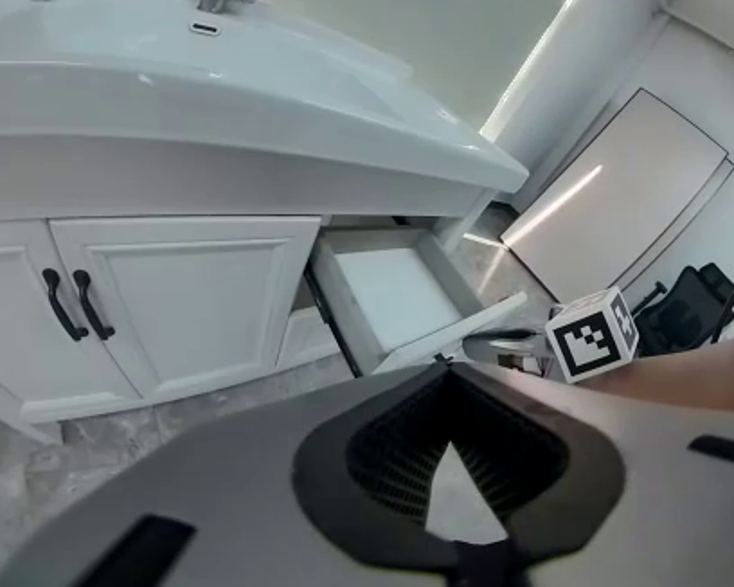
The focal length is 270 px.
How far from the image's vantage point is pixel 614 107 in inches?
57.64

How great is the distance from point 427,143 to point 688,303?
7.824 feet

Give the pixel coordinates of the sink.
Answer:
[139, 42]

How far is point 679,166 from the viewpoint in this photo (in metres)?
1.001

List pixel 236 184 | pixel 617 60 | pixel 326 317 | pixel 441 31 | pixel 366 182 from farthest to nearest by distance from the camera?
pixel 617 60 → pixel 441 31 → pixel 326 317 → pixel 366 182 → pixel 236 184

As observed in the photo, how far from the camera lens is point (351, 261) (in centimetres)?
51.6

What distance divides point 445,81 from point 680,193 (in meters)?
2.010

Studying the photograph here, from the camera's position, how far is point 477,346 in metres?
0.313

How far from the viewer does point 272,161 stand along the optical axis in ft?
0.802

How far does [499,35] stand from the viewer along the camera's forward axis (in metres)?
1.112

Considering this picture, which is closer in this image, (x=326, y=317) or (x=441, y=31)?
(x=326, y=317)

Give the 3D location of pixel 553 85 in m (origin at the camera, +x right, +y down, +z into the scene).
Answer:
(1.412, -1.650, 1.395)

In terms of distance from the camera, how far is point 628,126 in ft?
4.029

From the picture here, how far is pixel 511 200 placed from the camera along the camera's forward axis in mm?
2606

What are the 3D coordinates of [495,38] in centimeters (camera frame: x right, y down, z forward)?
(73.8, -165.6, 113.4)

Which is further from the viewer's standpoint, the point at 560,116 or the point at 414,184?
the point at 560,116

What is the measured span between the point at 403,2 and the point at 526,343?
163.0cm

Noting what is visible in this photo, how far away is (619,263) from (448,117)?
199.1cm
